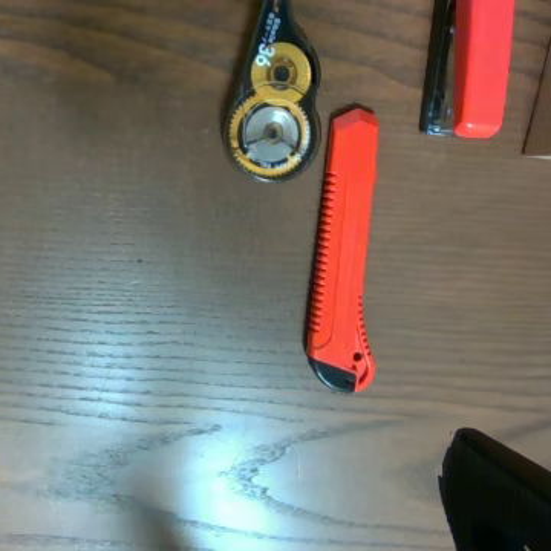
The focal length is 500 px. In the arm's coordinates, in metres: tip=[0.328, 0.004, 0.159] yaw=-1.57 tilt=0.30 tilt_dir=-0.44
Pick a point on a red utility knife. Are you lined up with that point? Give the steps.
Red utility knife: at (339, 351)
Where the gripper would land: (167, 279)
Offset right in the picture ~ 0.091 m
Offset up in the picture ~ -0.036 m
Picture right, in the arm's axes = (cos(yaw), sin(yaw)) = (cos(-1.57), sin(-1.57)) = (0.001, -1.000)
Picture up, in the arm's axes = (-sin(yaw), cos(yaw)) = (1.000, 0.001)
Move = offset right * picture right + offset up * picture up = 0.091 * (0.001, -1.000) + (-0.036) * (1.000, 0.001) = (-0.036, -0.091) m
New position = tip + move = (0.328, 0.004) + (-0.036, -0.091) = (0.292, -0.087) m
Length of the move = sqrt((-0.036)**2 + (-0.091)**2) = 0.098 m
Lined up (within 0.02 m)? 0.098 >= 0.02, so no
